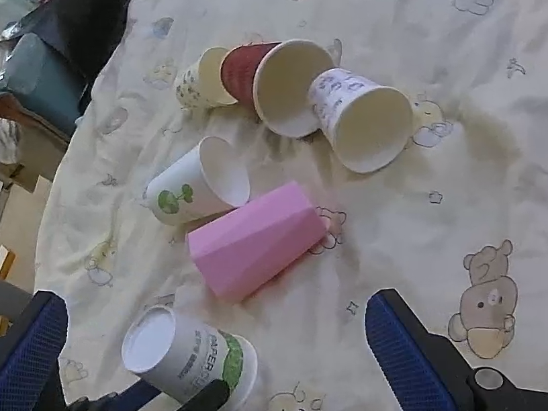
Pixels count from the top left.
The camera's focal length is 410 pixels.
[request] Would sliding the red cup at x=241, y=62 a little leftward in the image bring it nearer to the patterned white cup at x=364, y=116?
[reply] no
[request] To bring the red cup at x=241, y=62 into the middle of the view after focusing on the patterned white cup at x=364, y=116, should I tell the operator to pan left or right?
[reply] left
[request] With y measured downward from the top of the image, whose center has the higher y number, the red cup at x=241, y=62 or the pink cup at x=241, y=250?
[reply] the pink cup
